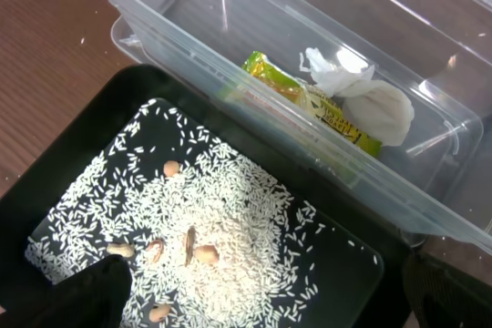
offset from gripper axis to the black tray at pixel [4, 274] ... 18.5 centimetres to the left, 9.0 centimetres down
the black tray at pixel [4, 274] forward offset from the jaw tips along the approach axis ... 8.2 centimetres
